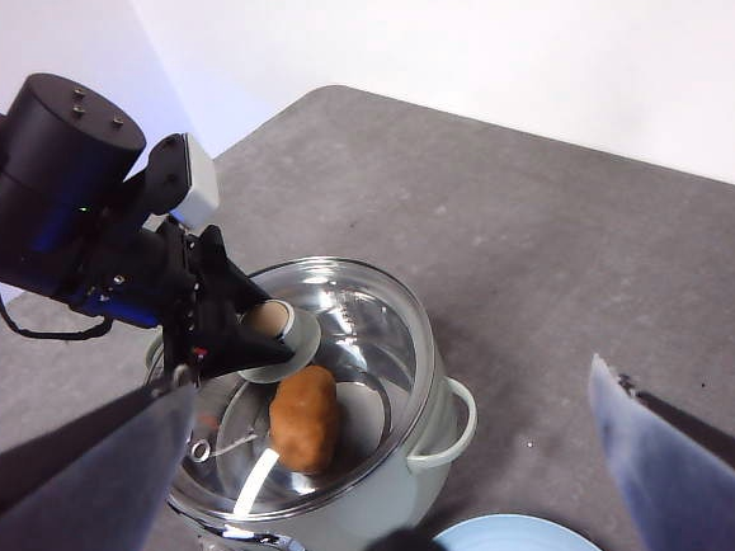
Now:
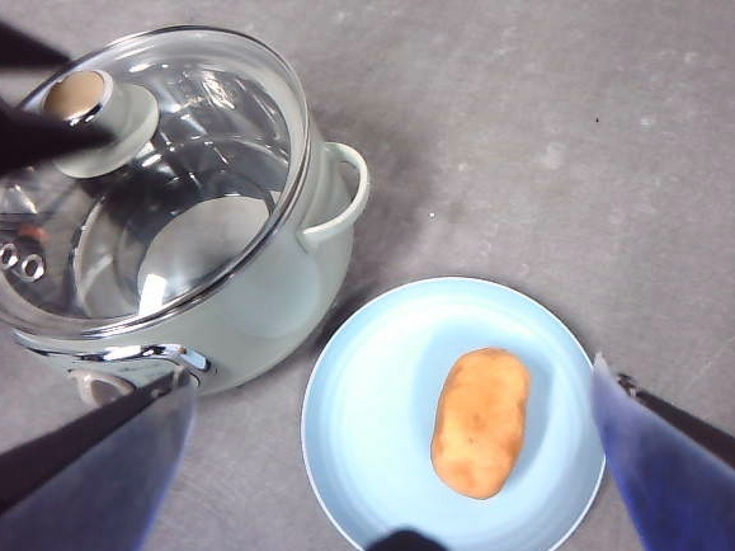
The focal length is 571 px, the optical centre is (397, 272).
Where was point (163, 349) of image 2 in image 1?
[276, 539]
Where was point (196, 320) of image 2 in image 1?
[310, 520]
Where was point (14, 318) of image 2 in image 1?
[173, 481]
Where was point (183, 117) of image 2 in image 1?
[334, 321]
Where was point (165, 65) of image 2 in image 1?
[331, 282]
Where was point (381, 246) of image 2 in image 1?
[477, 464]
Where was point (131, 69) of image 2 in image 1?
[305, 280]
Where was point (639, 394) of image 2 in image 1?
on the gripper
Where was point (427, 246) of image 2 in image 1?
[520, 475]
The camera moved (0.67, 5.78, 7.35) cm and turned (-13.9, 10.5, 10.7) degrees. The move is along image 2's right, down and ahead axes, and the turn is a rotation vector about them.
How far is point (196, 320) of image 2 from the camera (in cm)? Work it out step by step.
In image 1: (310, 520)
Lens distortion: small
With the camera's turn undone = (310, 520) rotated by (13.9, -10.5, -10.7) degrees = (244, 395)
Parallax in y = 395 - 320 = 75 px
Pixels from centre = 395 - 272 = 123 px
Depth = (focal length * move down - pixels from centre * move ahead) / parallax = (571 * 5.78 - 123 * 7.35) / 75 = (3300.38 - 904.05) / 75 = 2396.33 / 75 = 32.0 cm
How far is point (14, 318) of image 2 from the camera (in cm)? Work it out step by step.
In image 1: (173, 481)
Lens distortion: small
With the camera's turn undone = (173, 481) rotated by (13.9, -10.5, -10.7) degrees = (95, 393)
Parallax in x = 95 - 14 = 81 px
Pixels from centre = 95 - 397 = -302 px
Depth = (focal length * move right - pixels from centre * move ahead) / parallax = (571 * 0.67 - (-302) * 7.35) / 81 = (382.57 - (-2219.7)) / 81 = 2602.27 / 81 = 32.1 cm
